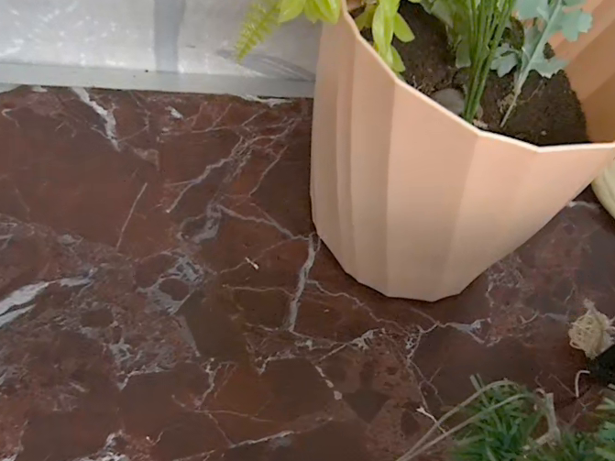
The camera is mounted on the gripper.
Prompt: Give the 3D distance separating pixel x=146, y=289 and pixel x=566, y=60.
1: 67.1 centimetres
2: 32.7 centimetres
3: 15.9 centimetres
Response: 2: 32.7 centimetres

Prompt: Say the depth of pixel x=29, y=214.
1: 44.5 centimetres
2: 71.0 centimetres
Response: 1: 44.5 centimetres

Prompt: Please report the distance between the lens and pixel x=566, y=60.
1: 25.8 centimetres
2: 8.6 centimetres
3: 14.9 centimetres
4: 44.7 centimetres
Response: 4: 44.7 centimetres

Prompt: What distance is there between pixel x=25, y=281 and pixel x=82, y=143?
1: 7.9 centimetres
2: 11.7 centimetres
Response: 2: 11.7 centimetres

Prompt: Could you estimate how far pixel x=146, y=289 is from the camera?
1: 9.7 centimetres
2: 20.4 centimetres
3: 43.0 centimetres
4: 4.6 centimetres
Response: 3: 43.0 centimetres

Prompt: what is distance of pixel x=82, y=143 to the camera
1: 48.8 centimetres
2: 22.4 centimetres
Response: 1: 48.8 centimetres

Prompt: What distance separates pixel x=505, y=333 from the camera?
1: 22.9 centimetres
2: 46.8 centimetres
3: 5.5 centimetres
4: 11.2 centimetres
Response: 2: 46.8 centimetres

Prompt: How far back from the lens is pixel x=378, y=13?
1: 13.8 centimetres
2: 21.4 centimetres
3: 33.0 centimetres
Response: 3: 33.0 centimetres

